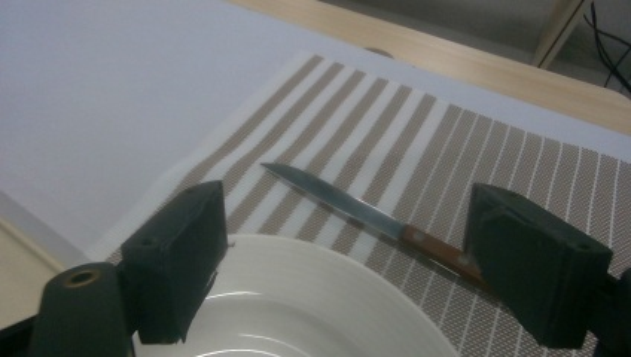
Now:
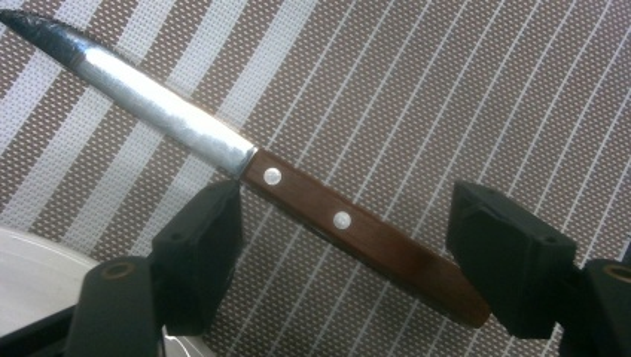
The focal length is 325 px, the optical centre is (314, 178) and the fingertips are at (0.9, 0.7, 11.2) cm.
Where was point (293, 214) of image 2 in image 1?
[431, 259]
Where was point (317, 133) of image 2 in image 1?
[433, 220]
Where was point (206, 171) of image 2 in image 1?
[372, 240]
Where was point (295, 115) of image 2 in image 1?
[418, 211]
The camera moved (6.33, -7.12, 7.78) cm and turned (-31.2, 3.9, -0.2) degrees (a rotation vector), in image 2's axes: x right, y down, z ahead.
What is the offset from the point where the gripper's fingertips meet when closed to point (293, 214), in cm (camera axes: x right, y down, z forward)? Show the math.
Match in image 1: (431, 259)
Lens distortion: small
Without the rotation = (431, 259) rotated by (31.2, -3.9, 0.2) degrees = (408, 78)
Disparity in y = 78 - 214 = -136 px
Pixels from centre = 78 - 178 = -100 px
Depth = (focal length × move down - pixels from centre × move ahead) / disparity = (325 × (-7.12) - (-100) × 7.78) / (-136) = (-2314 - (-778)) / (-136) = -1536 / (-136) = 11.3 cm
Right of the camera = (x - centre x) × depth / focal length = (293 - 314) × 11.3 / 325 = -0.7 cm
Down from the camera = (y - centre y) × depth / focal length = (214 - 178) × 11.3 / 325 = 1.3 cm
From the fingertips = (right, down, depth) - fingertips = (-0.7, 1.3, 11.3) - (0.9, 0.7, 11.2) = (-1.6, 0.6, 0.1) cm
Between the fingers? yes
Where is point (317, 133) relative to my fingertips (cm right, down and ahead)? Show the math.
Match in image 1: (433, 220)
Lens distortion: small
Without the rotation = (433, 220) rotated by (31.2, -3.9, 0.2) degrees = (417, 36)
Disparity in x = 417 - 317 = 100 px
Pixels from centre = 417 - 314 = 103 px
Depth = (focal length × move right - pixels from centre × move ahead) / disparity = (325 × 6.33 - 103 × 7.78) / 100 = (2057.25 - 801.34) / 100 = 1255.91 / 100 = 12.6 cm
Right of the camera = (x - centre x) × depth / focal length = (317 - 314) × 12.6 / 325 = 0.1 cm
Down from the camera = (y - centre y) × depth / focal length = (133 - 178) × 12.6 / 325 = -1.7 cm
From the fingertips = (right, down, depth) - fingertips = (0.1, -1.7, 12.6) - (0.9, 0.7, 11.2) = (-0.8, -2.4, 1.4) cm
Between the fingers? no
